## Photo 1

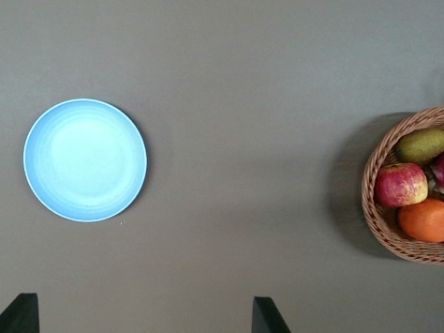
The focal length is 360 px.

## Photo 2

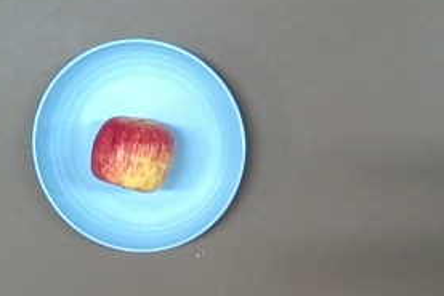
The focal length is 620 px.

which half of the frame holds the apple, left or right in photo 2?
left
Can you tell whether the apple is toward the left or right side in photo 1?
right
